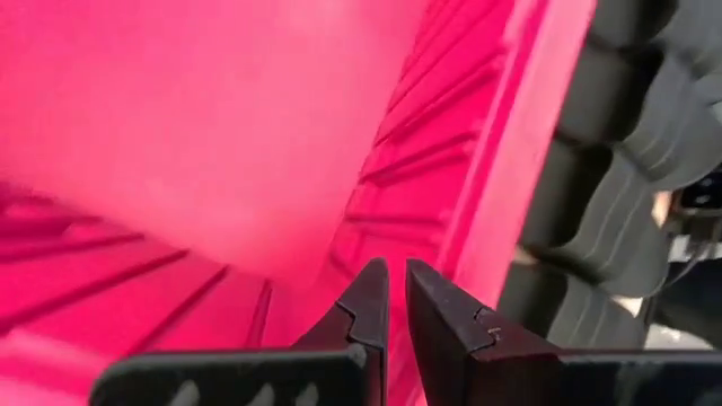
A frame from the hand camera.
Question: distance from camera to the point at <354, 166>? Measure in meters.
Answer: 0.287 meters

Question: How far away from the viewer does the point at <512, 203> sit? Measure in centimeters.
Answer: 12.1 centimeters

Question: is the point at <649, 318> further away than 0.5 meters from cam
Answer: no

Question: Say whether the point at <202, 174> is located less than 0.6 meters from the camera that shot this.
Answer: yes

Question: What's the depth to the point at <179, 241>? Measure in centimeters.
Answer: 26.5 centimeters

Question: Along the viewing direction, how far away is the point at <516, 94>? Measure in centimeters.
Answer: 12.2 centimeters

